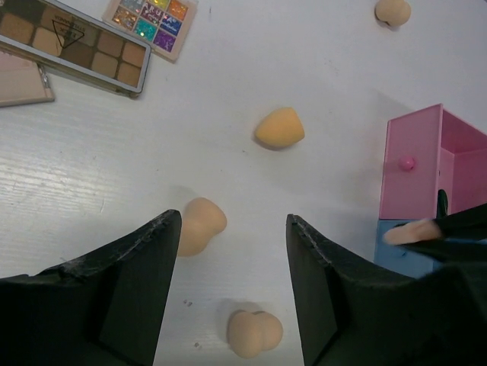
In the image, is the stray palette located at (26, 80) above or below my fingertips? Above
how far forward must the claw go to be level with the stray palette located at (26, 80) 12.5cm
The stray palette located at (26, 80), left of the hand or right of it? Left
